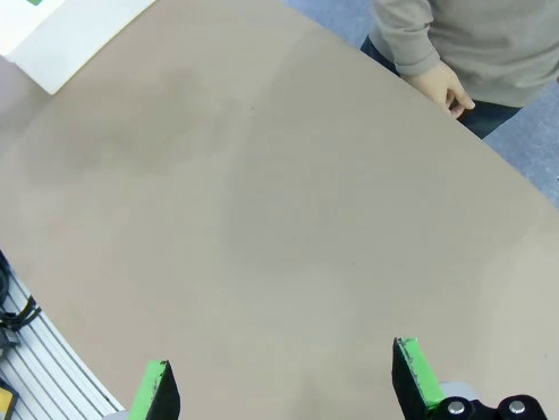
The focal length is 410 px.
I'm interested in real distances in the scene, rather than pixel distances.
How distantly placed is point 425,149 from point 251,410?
0.411 meters

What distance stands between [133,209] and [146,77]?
21.6 cm

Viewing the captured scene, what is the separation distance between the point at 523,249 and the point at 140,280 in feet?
1.697

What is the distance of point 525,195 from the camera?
51.2 centimetres

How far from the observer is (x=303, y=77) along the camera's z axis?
582 mm

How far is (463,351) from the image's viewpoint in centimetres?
46.2

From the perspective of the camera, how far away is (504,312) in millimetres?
471

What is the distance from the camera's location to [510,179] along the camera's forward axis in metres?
0.520

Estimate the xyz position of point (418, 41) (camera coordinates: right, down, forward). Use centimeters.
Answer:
(20.3, -24.7, 54.5)

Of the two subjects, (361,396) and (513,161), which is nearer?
(361,396)

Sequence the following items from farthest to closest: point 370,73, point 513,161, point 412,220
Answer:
point 513,161 > point 370,73 > point 412,220

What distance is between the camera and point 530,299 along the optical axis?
47.3cm

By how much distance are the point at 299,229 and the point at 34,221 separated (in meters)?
0.398

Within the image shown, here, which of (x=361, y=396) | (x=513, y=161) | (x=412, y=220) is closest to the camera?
(x=361, y=396)

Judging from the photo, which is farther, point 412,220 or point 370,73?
point 370,73

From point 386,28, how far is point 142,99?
1.252 feet

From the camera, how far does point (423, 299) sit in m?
0.484

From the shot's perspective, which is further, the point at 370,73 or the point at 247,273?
the point at 370,73

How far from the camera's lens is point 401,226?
0.512 metres

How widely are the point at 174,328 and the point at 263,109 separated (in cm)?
32.1

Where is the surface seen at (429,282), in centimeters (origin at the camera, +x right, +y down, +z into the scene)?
(18.8, 9.0, 49.0)

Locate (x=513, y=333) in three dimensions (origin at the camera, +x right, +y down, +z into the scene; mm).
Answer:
(306, 160, 462)

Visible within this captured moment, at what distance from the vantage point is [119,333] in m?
0.496
